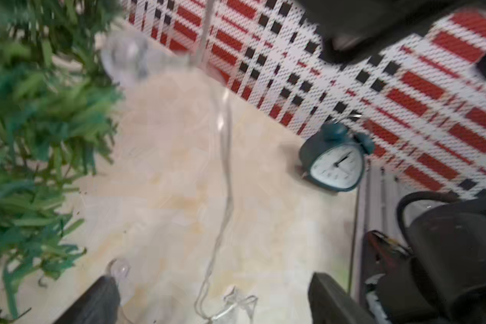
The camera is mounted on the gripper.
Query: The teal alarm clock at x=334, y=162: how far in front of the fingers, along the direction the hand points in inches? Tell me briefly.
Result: The teal alarm clock at x=334, y=162: 10.8 inches.
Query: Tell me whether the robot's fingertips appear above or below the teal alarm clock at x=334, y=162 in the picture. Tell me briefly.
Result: The robot's fingertips appear below the teal alarm clock at x=334, y=162 in the picture.
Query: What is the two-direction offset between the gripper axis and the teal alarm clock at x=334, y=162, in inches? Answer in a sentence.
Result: It's 7.3 inches to the right and 4.5 inches down in the gripper's frame.
